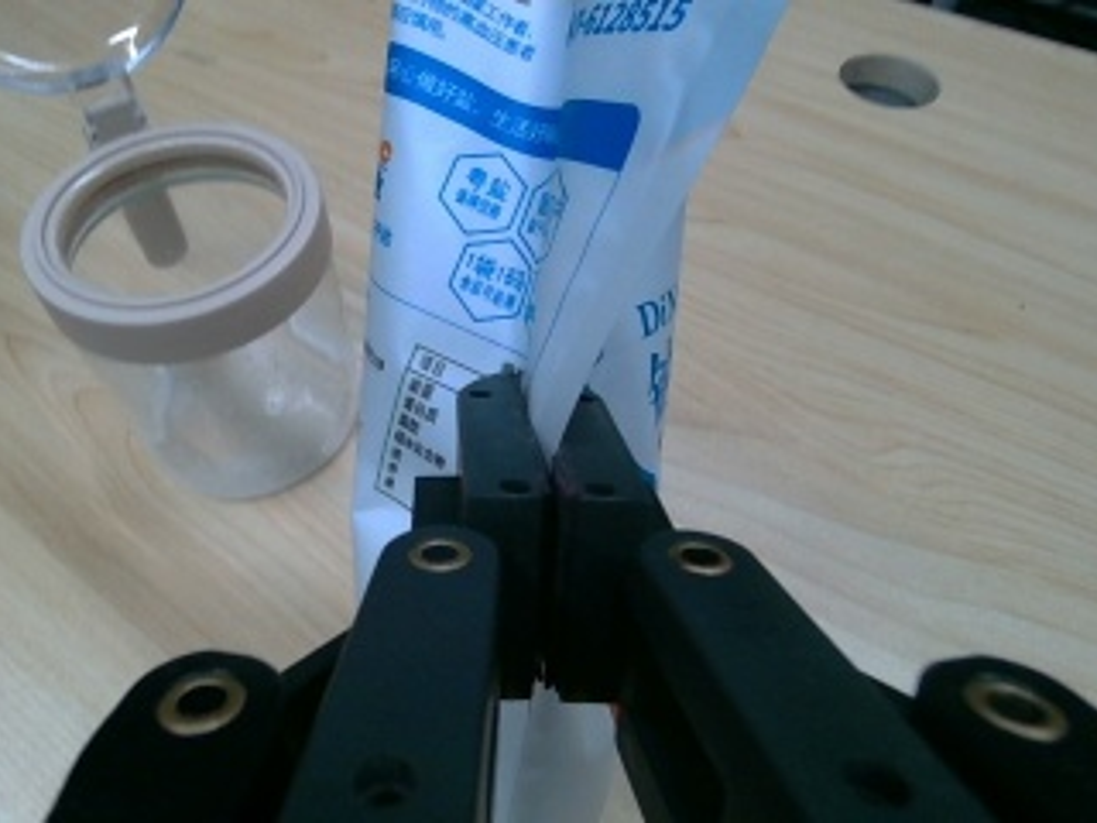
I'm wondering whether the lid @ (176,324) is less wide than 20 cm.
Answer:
yes
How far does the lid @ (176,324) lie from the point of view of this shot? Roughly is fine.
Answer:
about 7 in
